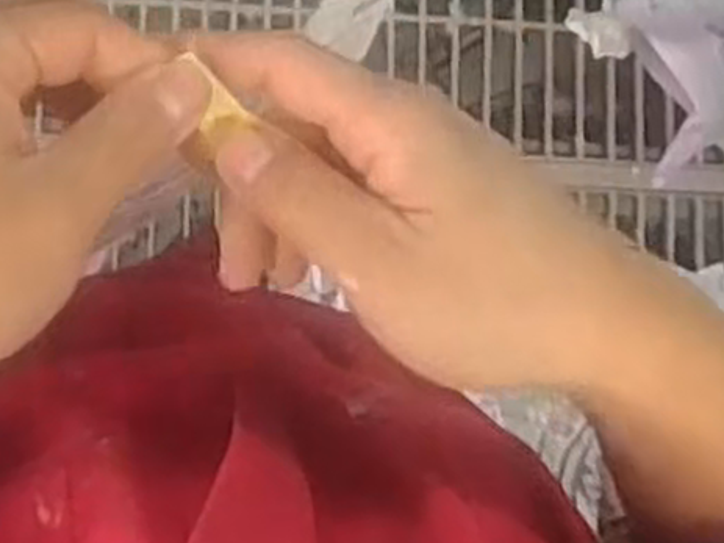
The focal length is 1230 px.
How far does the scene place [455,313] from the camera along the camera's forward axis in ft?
1.110

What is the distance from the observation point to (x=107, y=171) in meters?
0.326

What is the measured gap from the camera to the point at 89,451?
347mm

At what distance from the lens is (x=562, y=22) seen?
1.610 meters

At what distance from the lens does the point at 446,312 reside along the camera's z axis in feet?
1.110

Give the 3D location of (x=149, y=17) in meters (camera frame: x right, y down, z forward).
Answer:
(-0.273, -0.324, 1.537)

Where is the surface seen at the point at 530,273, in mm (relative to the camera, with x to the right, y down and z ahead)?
(45, 0, 340)

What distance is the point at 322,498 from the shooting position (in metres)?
0.365

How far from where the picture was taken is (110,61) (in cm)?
34.0

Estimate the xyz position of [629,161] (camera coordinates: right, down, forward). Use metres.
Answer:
(0.344, -0.146, 1.627)

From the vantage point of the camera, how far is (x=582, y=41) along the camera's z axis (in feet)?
5.285

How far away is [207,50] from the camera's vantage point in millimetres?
357
